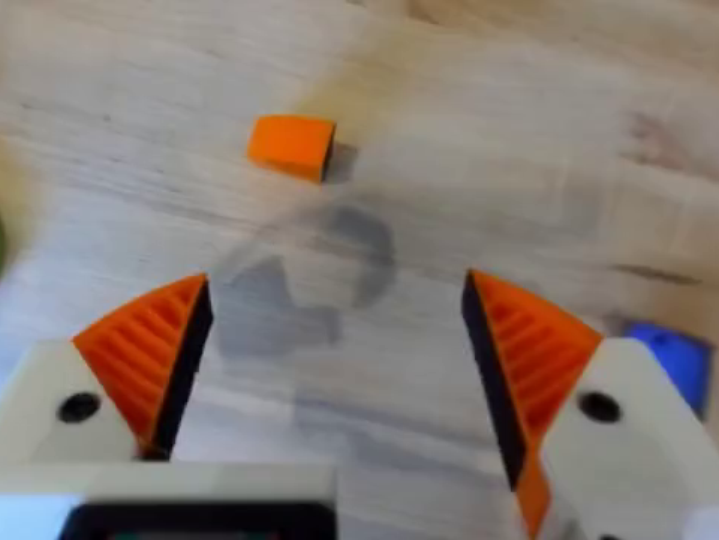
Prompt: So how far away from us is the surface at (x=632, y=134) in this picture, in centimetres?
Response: Approximately 32.3 centimetres

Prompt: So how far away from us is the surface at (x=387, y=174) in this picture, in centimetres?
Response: Approximately 31.4 centimetres

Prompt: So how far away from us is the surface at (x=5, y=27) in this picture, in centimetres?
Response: Approximately 29.0 centimetres

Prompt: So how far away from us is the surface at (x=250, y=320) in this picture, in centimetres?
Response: Approximately 31.5 centimetres

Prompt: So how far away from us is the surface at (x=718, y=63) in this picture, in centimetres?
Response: Approximately 32.2 centimetres

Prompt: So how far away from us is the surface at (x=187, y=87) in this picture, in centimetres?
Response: Approximately 30.1 centimetres

